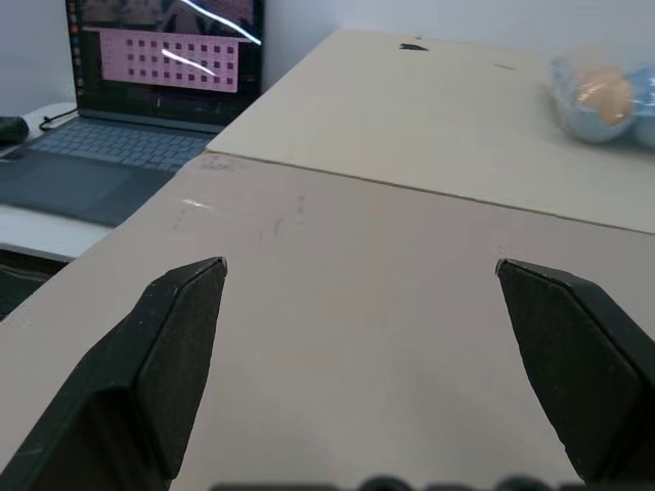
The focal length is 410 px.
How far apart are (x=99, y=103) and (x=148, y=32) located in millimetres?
144

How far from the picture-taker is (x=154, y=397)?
0.062m

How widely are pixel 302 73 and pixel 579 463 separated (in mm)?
439

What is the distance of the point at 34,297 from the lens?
0.176 metres

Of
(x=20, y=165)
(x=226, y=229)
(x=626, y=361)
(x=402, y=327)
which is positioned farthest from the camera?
(x=20, y=165)

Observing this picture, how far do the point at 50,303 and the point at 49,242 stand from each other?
1.033ft

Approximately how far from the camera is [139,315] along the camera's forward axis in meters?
0.069

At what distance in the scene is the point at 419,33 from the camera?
1.866 feet

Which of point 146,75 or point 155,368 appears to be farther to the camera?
point 146,75

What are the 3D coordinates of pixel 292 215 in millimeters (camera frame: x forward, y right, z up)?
(238, -20, 19)

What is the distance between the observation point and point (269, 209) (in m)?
0.242

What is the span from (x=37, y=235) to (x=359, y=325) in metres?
0.426

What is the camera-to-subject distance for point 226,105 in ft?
1.998

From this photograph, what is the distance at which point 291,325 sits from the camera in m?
0.172

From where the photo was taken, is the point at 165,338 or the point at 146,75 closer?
the point at 165,338

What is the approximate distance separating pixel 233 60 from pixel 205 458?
0.585 meters

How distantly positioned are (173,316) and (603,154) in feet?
1.196

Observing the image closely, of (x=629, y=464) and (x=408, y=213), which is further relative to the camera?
(x=408, y=213)

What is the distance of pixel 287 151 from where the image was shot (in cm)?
29.8

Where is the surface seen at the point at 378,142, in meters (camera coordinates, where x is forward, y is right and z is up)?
(0.317, 0.040, 0.082)

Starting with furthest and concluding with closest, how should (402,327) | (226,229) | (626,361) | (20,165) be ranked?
(20,165)
(226,229)
(402,327)
(626,361)

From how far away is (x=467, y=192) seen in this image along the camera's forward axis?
26.7 centimetres

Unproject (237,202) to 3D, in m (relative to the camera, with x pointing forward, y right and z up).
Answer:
(0.246, -0.054, 0.028)
